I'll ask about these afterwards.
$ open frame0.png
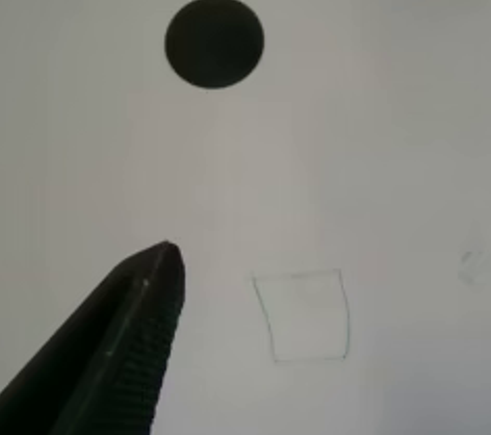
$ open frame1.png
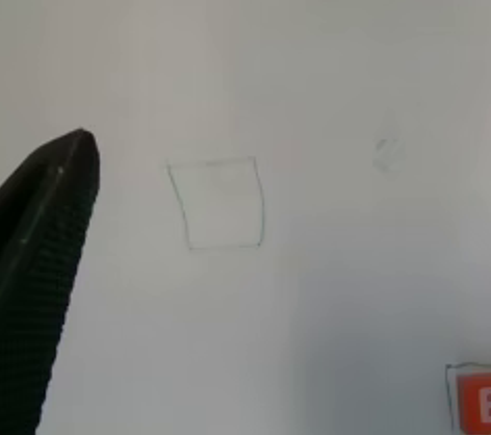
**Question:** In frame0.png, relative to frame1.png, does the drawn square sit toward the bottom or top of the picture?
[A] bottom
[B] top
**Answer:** A

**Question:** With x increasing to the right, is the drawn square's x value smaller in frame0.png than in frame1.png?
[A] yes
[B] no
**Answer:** B

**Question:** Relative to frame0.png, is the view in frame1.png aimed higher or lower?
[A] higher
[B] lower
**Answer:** B

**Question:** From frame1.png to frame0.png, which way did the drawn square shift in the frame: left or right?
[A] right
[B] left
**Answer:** A

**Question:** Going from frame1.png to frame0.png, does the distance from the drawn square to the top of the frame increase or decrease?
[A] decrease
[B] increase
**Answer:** B

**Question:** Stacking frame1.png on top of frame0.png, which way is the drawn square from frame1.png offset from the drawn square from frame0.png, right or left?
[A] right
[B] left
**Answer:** B

